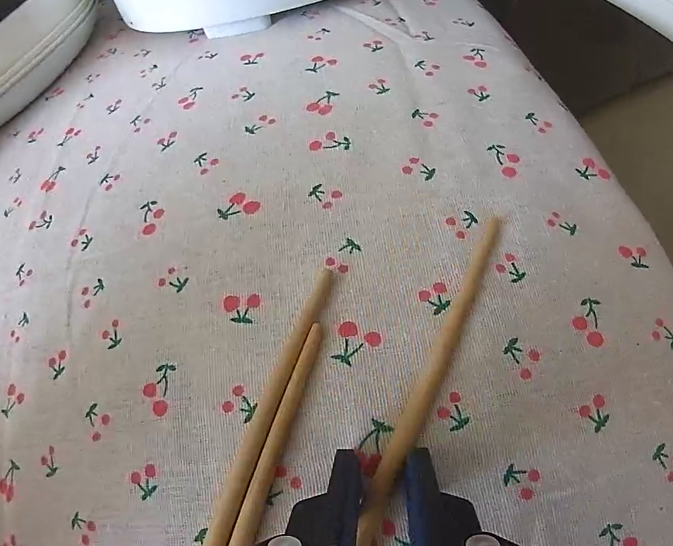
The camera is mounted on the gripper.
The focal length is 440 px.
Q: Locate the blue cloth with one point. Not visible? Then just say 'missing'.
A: missing
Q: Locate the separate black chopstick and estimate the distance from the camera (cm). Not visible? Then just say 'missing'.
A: missing
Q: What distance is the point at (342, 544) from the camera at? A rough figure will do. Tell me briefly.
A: Roughly 7 cm from the viewpoint.
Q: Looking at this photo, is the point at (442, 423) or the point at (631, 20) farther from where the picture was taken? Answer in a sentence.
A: The point at (631, 20) sits farther back.
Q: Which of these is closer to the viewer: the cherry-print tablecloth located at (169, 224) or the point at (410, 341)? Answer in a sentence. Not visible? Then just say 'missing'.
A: The point at (410, 341) is the nearer one.
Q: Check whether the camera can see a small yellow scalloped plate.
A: no
